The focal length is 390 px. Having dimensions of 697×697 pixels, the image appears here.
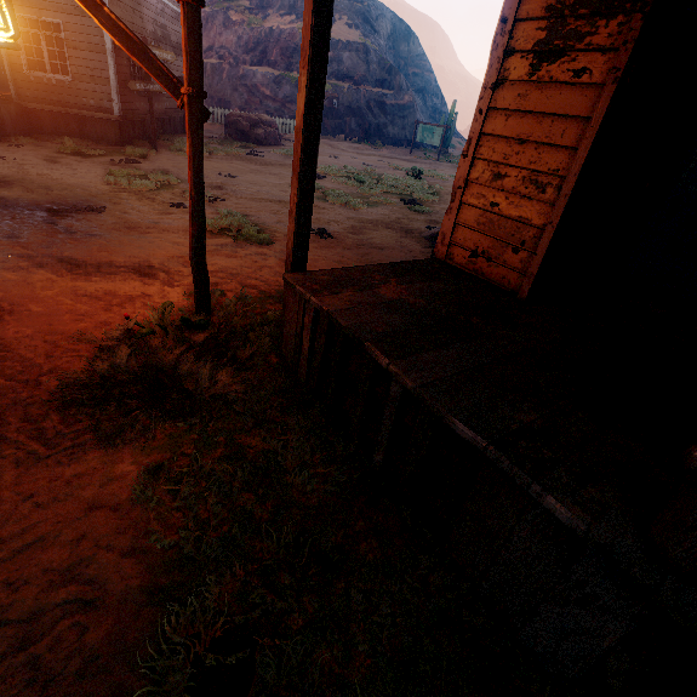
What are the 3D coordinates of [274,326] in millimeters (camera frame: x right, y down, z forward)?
(-875, -264, 4528)

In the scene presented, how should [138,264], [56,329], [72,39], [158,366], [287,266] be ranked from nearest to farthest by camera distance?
[158,366] → [287,266] → [56,329] → [138,264] → [72,39]

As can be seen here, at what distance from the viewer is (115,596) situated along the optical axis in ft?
6.58

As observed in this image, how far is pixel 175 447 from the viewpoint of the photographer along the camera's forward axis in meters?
2.85

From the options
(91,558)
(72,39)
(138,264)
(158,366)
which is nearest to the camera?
(91,558)

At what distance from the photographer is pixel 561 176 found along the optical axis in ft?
10.6

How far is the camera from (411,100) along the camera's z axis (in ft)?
107

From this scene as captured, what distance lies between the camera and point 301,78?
280 centimetres

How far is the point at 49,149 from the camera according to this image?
1126 centimetres

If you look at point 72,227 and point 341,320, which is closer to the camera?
point 341,320

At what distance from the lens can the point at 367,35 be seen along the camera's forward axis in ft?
116

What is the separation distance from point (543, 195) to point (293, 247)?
2.21m

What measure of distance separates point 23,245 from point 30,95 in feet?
36.2

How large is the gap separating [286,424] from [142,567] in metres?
1.38

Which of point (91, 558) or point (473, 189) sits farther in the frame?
point (473, 189)

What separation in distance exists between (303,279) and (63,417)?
7.16ft

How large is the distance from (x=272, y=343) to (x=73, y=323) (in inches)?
83.0

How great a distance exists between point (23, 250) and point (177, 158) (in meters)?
9.00

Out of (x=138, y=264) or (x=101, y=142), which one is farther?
(x=101, y=142)

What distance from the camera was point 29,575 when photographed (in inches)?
79.3

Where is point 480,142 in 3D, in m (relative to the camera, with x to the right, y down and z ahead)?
(1.28, -2.01, 3.77)

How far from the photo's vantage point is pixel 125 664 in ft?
5.86

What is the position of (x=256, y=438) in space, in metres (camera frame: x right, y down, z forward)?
(-0.73, 0.70, 3.05)
